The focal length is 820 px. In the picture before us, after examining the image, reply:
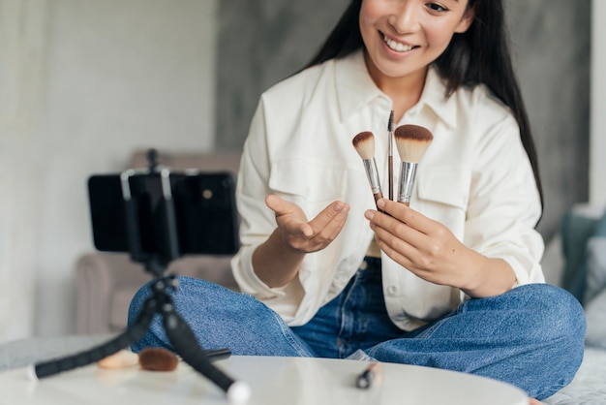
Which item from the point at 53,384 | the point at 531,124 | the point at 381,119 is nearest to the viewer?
the point at 53,384

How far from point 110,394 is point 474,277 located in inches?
22.1

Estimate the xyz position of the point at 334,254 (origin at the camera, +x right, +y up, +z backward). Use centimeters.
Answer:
(5, -9, -140)

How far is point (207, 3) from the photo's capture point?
391 centimetres

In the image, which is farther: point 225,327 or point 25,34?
point 25,34

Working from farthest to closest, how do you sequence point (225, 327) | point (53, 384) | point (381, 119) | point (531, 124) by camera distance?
point (531, 124)
point (381, 119)
point (225, 327)
point (53, 384)

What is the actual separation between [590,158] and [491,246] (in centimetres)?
131

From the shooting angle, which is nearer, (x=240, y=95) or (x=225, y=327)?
(x=225, y=327)

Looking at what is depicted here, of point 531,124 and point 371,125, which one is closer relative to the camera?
point 371,125

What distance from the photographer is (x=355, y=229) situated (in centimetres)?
138

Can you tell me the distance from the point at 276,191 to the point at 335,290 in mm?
197

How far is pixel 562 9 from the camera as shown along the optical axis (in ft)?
8.42

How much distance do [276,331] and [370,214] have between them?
25 centimetres

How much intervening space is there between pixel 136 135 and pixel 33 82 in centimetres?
62

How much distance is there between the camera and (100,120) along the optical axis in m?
3.43

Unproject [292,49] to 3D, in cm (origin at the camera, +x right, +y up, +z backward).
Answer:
(-4, 67, -364)

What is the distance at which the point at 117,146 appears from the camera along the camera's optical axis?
3480 mm

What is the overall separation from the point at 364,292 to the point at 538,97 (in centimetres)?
150

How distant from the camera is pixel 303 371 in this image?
867mm

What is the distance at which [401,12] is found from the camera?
4.27 ft

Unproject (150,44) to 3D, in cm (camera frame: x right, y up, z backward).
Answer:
(-67, 70, -363)

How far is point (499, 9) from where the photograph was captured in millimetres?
1474

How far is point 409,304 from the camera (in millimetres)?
1350
